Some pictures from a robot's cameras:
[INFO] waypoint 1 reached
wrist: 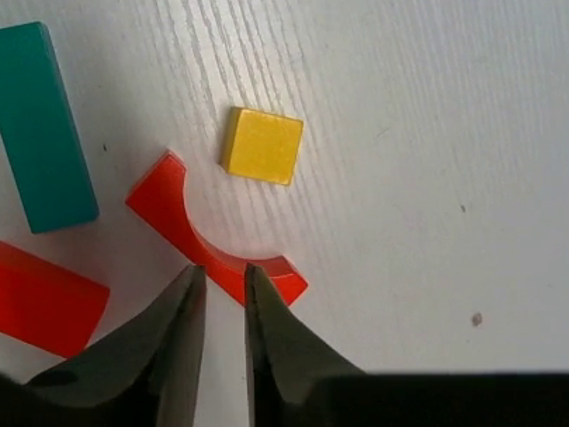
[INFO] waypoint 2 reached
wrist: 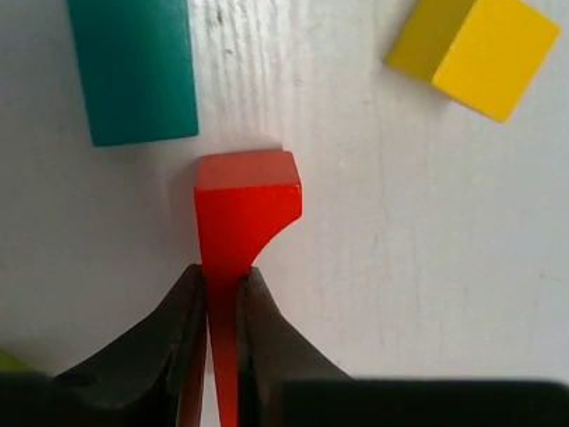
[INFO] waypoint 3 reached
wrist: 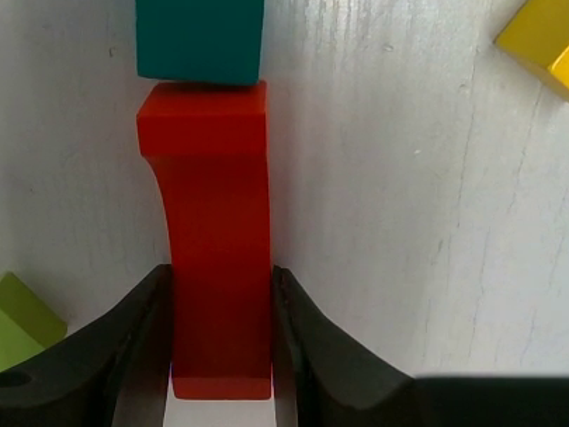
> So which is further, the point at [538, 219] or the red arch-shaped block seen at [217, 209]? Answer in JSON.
{"value": "point at [538, 219]"}
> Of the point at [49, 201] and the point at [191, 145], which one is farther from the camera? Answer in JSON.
{"value": "point at [49, 201]"}
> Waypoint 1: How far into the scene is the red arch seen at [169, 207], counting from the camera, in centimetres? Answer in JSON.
{"value_cm": 21}
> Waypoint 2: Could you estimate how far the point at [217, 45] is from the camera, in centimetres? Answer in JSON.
{"value_cm": 13}
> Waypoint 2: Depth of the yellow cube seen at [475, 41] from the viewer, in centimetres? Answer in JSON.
{"value_cm": 13}
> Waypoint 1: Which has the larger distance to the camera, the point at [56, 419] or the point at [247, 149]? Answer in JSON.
{"value": "point at [247, 149]"}
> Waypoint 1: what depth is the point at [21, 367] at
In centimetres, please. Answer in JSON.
{"value_cm": 22}
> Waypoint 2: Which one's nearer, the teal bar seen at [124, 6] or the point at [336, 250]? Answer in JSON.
{"value": "teal bar seen at [124, 6]"}
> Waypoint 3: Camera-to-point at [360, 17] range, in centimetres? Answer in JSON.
{"value_cm": 12}
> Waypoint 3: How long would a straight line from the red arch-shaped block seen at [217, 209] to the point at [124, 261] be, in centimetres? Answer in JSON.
{"value_cm": 4}
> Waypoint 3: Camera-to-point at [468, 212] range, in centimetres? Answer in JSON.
{"value_cm": 15}
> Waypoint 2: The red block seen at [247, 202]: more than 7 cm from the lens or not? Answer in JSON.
{"value": true}
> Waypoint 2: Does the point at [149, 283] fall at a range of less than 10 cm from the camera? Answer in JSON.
{"value": false}
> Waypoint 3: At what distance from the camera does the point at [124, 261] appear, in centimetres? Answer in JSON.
{"value_cm": 15}
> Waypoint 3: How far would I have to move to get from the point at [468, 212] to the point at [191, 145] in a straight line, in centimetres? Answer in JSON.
{"value_cm": 8}
